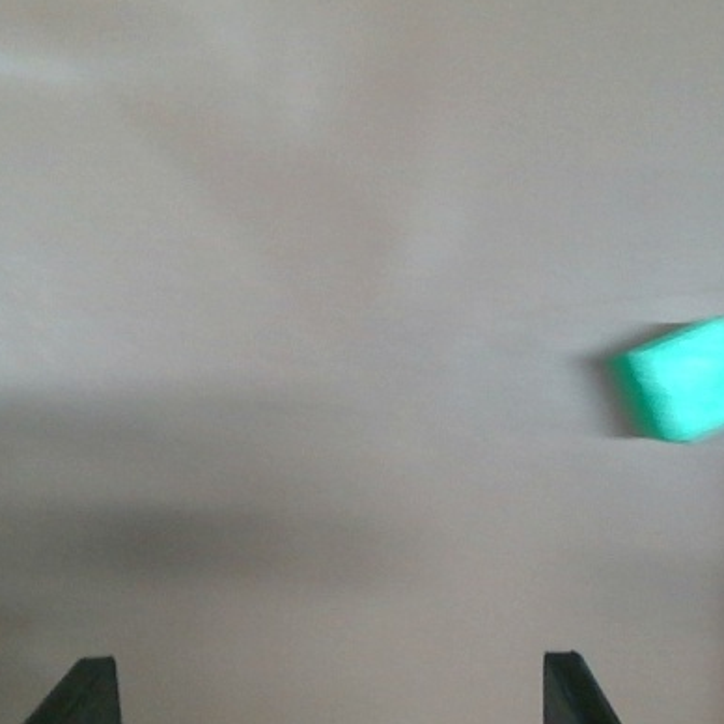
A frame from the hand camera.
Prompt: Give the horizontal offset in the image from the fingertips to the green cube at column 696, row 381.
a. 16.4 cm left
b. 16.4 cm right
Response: b

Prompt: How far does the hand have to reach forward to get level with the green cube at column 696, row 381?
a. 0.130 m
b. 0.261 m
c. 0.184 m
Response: c

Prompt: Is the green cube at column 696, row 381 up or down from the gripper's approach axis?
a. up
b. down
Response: a

